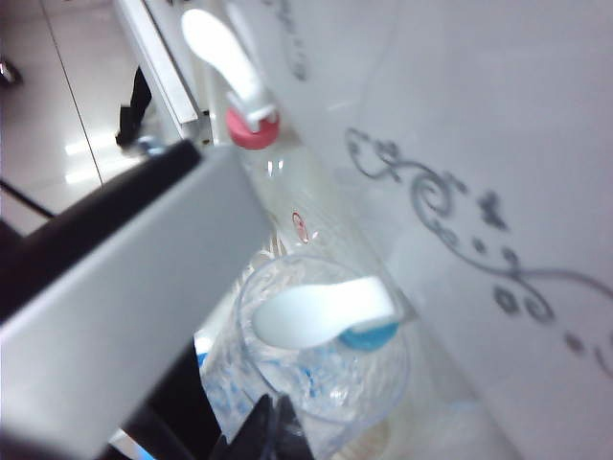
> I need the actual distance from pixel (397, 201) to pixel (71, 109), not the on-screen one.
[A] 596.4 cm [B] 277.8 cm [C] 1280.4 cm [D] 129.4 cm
D
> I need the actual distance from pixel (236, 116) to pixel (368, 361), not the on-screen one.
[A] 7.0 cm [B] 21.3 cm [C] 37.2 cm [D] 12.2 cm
D
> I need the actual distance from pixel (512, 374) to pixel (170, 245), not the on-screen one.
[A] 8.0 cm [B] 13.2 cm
A
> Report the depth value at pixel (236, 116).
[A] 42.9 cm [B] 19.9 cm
B
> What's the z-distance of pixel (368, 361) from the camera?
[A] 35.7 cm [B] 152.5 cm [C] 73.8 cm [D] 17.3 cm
D
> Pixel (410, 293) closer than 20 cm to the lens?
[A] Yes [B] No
A
